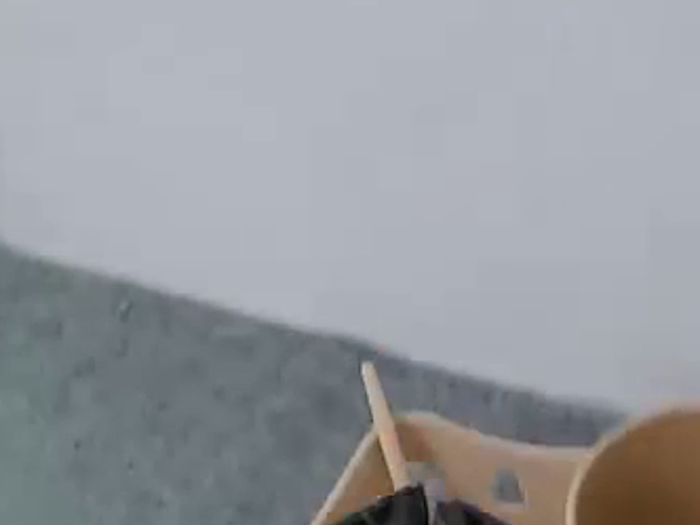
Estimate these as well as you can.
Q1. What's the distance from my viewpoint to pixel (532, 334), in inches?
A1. Pixel (532, 334) sits about 19.9 in away.

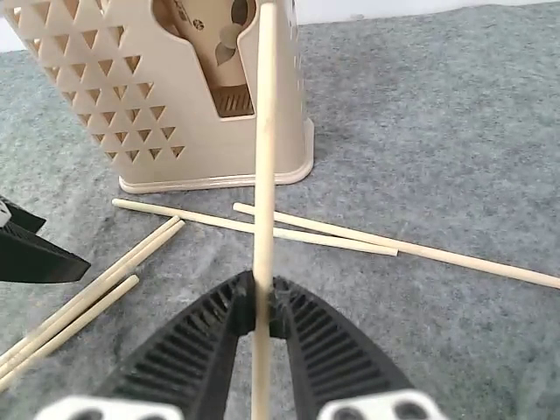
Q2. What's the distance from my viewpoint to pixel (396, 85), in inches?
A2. Pixel (396, 85) sits about 12.1 in away.

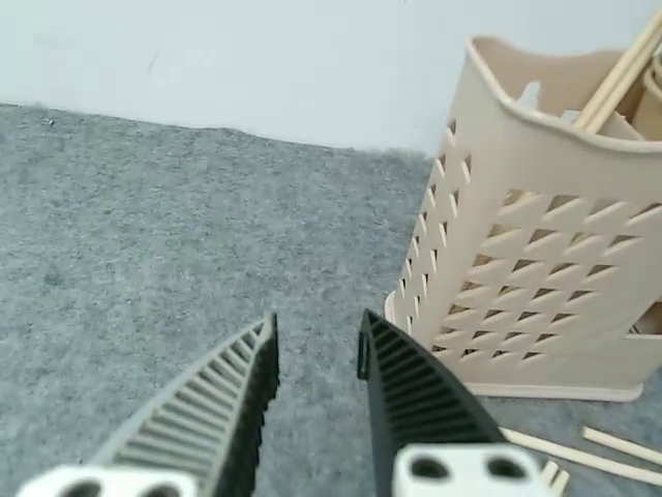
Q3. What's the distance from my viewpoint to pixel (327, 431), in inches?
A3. Pixel (327, 431) sits about 8.9 in away.

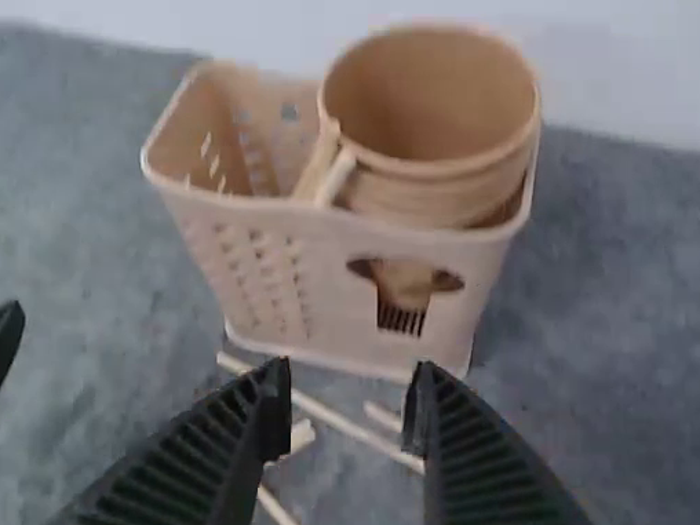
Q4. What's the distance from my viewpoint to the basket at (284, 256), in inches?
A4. The basket at (284, 256) sits about 10.6 in away.

